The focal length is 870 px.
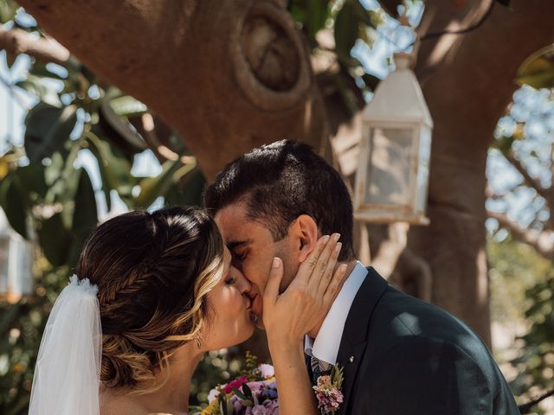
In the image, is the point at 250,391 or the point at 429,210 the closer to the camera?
the point at 250,391

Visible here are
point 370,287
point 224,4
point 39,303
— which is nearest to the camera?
point 370,287

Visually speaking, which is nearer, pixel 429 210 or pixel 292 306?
pixel 292 306

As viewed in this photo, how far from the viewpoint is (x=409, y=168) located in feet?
12.4

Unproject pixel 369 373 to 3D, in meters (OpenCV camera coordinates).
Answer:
(0.24, 0.44, 2.30)

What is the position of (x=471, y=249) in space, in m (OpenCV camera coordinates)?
(1.14, 0.25, 5.12)

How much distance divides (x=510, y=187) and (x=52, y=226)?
679cm

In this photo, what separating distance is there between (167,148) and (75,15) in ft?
10.4

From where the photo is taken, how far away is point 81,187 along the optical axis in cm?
543

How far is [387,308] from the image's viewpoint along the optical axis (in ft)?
8.09

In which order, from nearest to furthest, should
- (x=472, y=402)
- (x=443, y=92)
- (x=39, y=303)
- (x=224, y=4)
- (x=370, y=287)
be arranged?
(x=472, y=402)
(x=370, y=287)
(x=224, y=4)
(x=443, y=92)
(x=39, y=303)

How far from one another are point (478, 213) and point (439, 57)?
0.95m

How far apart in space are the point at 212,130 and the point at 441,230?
1953 mm

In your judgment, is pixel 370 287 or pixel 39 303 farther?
pixel 39 303

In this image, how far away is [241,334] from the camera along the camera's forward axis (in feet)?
9.43

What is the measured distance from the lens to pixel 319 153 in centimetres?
388

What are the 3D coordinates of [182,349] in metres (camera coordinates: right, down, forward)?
(-0.31, 0.46, 2.84)

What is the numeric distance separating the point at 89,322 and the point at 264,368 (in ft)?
2.48

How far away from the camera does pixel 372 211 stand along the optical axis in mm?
3752

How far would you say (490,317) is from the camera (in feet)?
17.2

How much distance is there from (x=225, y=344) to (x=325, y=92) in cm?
290

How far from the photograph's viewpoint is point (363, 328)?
2443 mm

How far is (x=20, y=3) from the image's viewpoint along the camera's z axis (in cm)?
322
